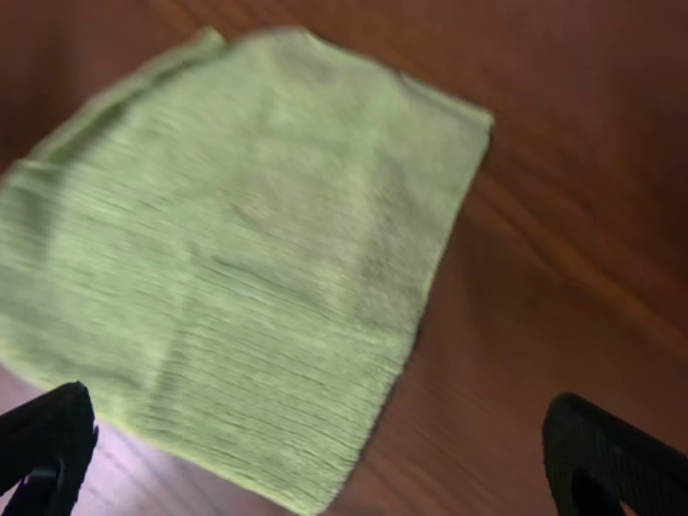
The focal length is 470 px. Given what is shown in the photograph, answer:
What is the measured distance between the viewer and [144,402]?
30.1cm

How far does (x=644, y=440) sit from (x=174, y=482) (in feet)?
0.997

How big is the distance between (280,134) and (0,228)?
0.197m

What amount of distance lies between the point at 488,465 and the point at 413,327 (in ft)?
0.329

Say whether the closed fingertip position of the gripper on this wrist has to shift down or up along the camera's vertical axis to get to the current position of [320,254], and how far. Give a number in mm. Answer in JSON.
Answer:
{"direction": "up", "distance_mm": 37}

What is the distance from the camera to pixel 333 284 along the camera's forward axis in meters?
0.310

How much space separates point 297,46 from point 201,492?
1.031 feet

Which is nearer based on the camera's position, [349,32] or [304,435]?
[304,435]

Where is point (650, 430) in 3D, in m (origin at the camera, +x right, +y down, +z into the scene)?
(0.195, 0.110, 0.308)

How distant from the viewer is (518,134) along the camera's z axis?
1.064 feet

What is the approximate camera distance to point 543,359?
311mm

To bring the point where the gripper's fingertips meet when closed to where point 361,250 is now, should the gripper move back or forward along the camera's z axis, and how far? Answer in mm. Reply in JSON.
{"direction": "forward", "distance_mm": 218}

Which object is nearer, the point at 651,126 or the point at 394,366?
the point at 394,366

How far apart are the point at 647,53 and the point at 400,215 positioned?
0.205 m

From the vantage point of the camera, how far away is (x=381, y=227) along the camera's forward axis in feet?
1.031

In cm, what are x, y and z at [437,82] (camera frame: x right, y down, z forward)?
(6.5, -12.3, 32.8)

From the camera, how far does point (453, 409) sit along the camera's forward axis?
0.308 metres

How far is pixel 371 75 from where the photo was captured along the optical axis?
1.073 ft

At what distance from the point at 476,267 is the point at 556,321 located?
0.063 metres

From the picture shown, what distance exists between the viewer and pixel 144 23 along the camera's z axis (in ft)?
1.086

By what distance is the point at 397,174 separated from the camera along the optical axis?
31.8cm

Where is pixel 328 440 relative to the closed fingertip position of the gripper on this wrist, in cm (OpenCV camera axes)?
(-0.4, 8.4, 20.7)

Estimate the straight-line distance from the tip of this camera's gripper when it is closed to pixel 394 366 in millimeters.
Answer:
215

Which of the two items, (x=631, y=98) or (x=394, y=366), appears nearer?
(x=394, y=366)

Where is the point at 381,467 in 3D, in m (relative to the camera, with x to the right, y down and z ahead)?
(0.024, 0.137, 0.305)
